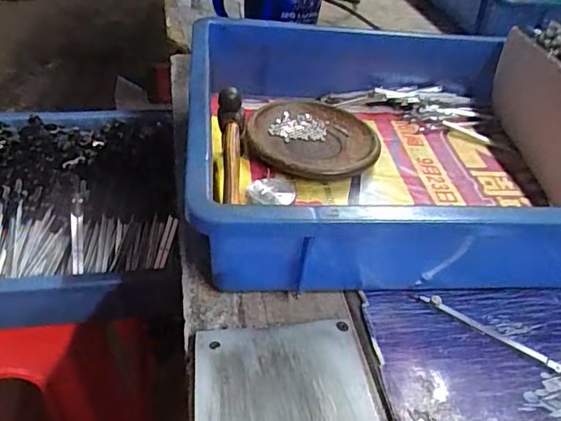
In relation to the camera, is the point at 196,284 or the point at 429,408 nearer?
the point at 429,408

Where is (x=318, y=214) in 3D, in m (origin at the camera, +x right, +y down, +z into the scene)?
(0.020, 0.002, 0.281)

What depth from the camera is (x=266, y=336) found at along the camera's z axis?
30.4cm

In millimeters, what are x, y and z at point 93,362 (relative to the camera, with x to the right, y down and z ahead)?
(-205, 166, 575)

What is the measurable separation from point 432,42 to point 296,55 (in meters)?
0.136

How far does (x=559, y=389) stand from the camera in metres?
0.305

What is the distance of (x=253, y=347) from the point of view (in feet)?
0.974

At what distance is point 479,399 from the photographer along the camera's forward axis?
29.5 cm

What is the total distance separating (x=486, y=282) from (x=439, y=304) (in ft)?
0.125

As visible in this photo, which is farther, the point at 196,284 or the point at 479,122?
the point at 479,122

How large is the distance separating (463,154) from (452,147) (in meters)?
0.013

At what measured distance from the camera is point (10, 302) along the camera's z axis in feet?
1.480

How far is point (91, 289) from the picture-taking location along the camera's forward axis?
45.4 cm

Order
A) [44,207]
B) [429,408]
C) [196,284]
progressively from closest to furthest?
[429,408]
[196,284]
[44,207]

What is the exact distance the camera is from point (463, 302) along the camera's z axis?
352mm

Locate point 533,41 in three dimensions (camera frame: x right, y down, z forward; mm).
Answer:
(244, -162, 505)

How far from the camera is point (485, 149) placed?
1.625 ft

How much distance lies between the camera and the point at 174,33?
2.073 ft

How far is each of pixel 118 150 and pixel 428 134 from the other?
1.060ft

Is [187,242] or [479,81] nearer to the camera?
[187,242]

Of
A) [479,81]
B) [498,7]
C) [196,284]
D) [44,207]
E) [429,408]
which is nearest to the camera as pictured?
[429,408]

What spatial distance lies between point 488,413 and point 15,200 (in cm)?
44.1

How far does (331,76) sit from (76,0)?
5.905 feet
